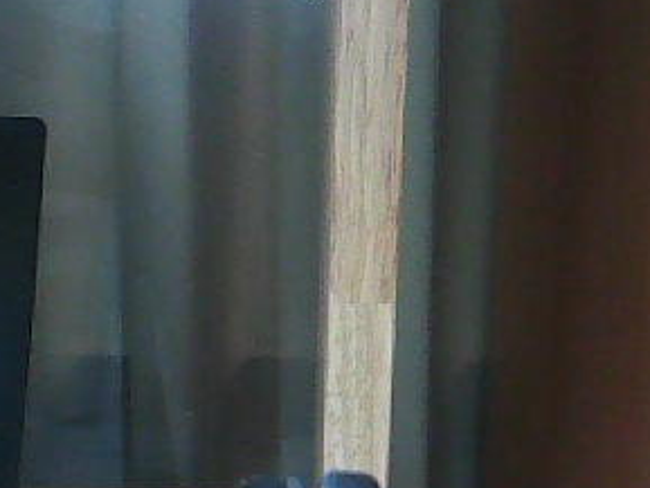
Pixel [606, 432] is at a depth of 19.9 in.
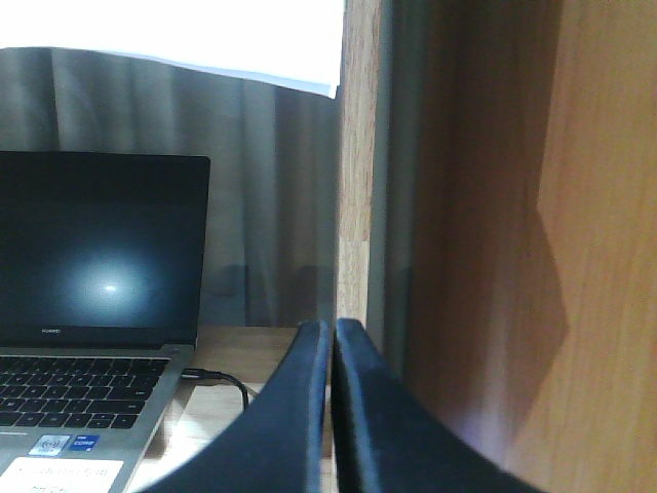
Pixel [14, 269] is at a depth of 21.6 in.
